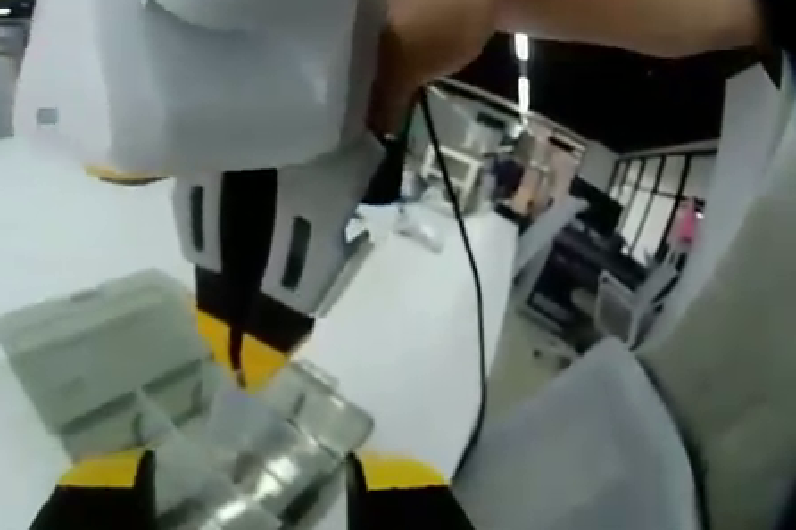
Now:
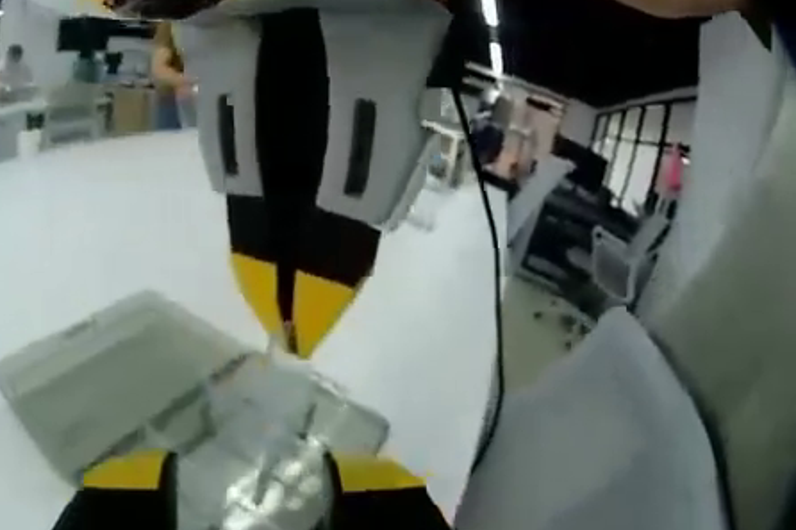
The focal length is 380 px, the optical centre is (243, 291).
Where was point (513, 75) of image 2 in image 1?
[538, 112]
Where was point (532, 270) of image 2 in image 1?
[537, 308]
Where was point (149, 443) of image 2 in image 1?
[140, 410]
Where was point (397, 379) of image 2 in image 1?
[386, 383]
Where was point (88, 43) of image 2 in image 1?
hidden
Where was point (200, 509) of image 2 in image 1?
[182, 480]
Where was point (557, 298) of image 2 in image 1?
[557, 339]
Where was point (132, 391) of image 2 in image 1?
[130, 359]
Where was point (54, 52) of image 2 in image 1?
hidden
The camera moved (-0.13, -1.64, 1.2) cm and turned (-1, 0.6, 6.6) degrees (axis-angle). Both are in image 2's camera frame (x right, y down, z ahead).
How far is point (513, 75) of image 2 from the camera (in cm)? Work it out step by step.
Same point in image 1: (538, 112)
Lens distortion: too large to triangulate
Depth by eye ~ 337.7 cm
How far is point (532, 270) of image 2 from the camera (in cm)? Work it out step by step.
Same point in image 1: (537, 308)
Lens distortion: too large to triangulate
Depth by eye ~ 231.1 cm
